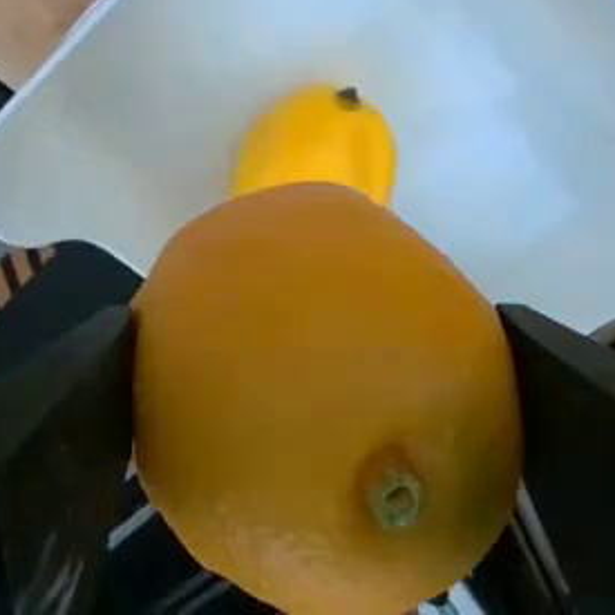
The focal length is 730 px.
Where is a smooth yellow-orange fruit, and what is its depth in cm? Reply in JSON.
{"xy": [332, 426], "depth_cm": 8.2}
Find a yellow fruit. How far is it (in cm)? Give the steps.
Position in the image: (320, 137)
Edge pixels: (247, 137), (394, 146)
Span in the image = sqrt((394 - 247)**2 + (146 - 137)**2) = 147 px
Real span ~ 4.4 cm
Depth = focal length * real span / span in the image = 730 * 4.4 / 147 = 21.9 cm
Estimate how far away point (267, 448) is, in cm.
8.3
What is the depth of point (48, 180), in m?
0.188
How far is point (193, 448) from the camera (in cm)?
8.7
